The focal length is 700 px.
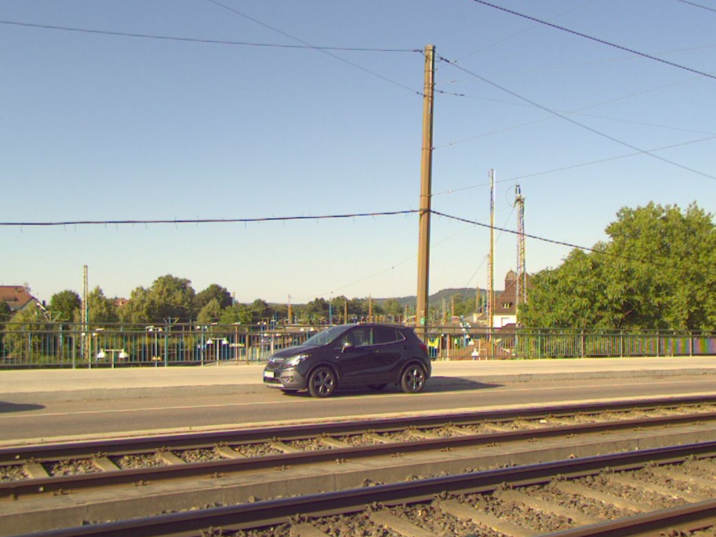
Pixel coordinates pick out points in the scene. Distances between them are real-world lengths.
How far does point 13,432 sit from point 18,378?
6119mm

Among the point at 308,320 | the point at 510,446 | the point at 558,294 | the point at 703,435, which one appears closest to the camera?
the point at 510,446

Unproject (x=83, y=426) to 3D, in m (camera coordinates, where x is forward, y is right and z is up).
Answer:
(9.66, -3.92, -2.17)

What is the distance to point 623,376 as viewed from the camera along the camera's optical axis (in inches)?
859

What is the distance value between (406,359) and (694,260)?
234ft

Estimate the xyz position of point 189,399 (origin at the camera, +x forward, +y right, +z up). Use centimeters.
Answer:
(1348, -331, -248)

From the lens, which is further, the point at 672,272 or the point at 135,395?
the point at 672,272

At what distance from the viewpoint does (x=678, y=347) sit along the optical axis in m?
34.1

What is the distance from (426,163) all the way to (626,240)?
61877mm

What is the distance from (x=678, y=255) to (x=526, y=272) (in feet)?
143

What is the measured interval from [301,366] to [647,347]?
74.2 feet

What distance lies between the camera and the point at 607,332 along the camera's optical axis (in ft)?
126

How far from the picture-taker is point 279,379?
50.5 ft

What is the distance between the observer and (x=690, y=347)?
34.5m

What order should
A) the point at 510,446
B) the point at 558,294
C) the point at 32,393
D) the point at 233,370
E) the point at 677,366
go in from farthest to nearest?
the point at 558,294 → the point at 677,366 → the point at 233,370 → the point at 32,393 → the point at 510,446

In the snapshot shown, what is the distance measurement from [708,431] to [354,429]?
441 cm

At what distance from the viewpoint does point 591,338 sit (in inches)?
1458

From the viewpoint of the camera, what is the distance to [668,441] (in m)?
8.23

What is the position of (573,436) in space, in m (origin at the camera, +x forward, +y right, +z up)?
(7.73, 2.38, -1.78)

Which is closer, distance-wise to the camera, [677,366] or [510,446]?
[510,446]

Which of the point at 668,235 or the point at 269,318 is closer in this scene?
the point at 269,318

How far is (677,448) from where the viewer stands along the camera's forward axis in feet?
23.9

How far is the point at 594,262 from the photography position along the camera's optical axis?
1548 inches
